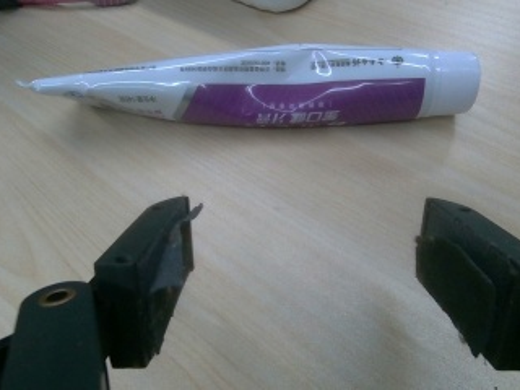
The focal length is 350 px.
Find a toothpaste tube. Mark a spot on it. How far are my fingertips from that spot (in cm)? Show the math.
Where the fingertips would meet: pixel (300, 215), depth ≈ 11.2 cm
Toothpaste tube: pixel (270, 86), depth ≈ 15.5 cm
Ahead = object depth - fingertip depth = 15.5 - 11.2 = 4.3 cm
Right of the fingertips ≈ -1.0 cm
Down from the fingertips ≈ -5.4 cm
Straight-line distance = √(ahead² + right² + down²) = √(4.3² + (-1.0)² + (-5.4)²) = 7.0 cm
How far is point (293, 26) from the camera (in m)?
0.214
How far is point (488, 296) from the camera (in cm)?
6.9
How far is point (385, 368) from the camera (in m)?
0.117
